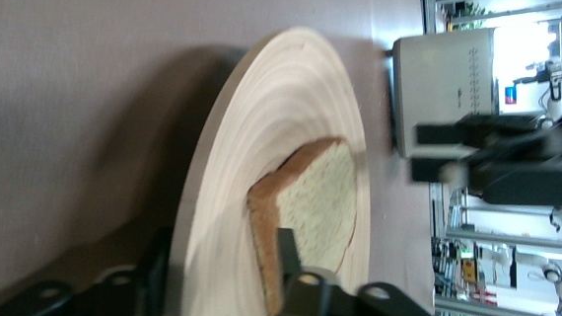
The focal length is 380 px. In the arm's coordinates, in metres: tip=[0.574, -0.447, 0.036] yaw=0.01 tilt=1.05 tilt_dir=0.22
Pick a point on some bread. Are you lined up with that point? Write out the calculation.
Bread: pixel (307, 197)
Going straight down, the gripper lands at: (206, 260)
Offset right in the image ≈ 0.113 m
Offset up in the image ≈ 0.015 m
Image right, in the arm's axes = (cos(yaw), sin(yaw)) = (cos(0.01), sin(0.01)) = (1.000, 0.010)
Image up, in the arm's axes = (-sin(yaw), cos(yaw)) = (-0.010, 1.000)
Move = offset right × image right + offset up × image up = 0.113 × (1.000, 0.010) + 0.015 × (-0.010, 1.000) = (0.113, 0.016) m
Target = tip + move = (0.574, -0.447) + (0.113, 0.016) = (0.687, -0.431) m
Distance to move = √(0.113² + 0.016²) = 0.114 m
Lined up (within 0.02 m)? 0.114 ≥ 0.02, so no
